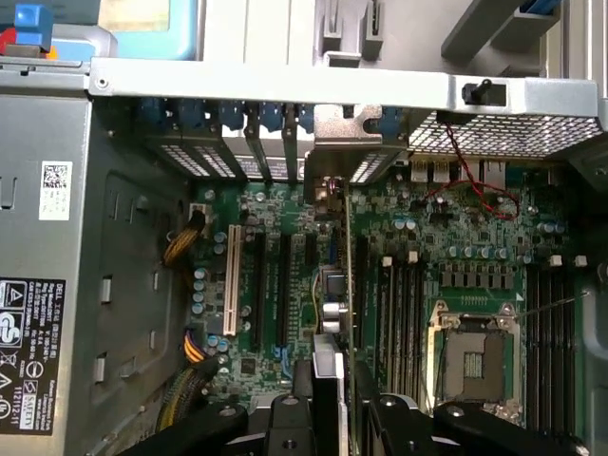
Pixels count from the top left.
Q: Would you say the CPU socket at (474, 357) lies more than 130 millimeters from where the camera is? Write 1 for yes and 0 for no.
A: 1
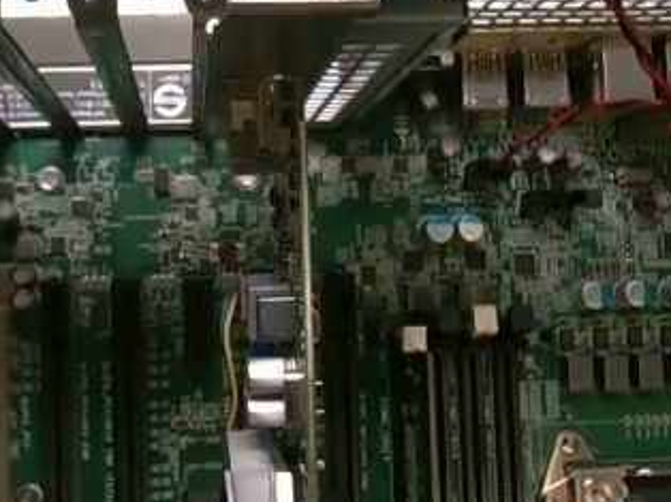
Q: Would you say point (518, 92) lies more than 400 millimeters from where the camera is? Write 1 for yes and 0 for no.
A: 0
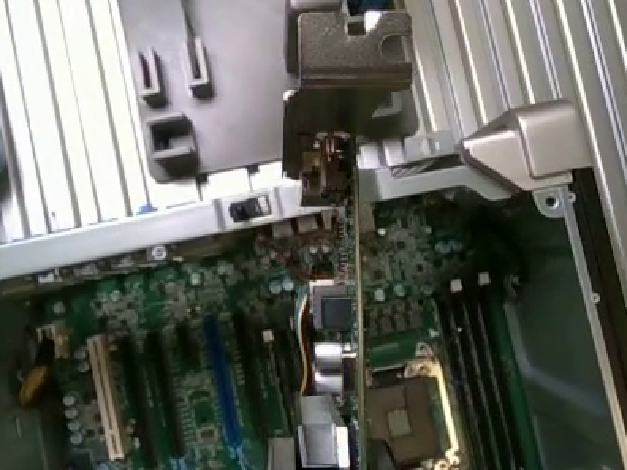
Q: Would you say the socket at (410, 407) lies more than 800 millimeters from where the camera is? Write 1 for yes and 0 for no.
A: 0
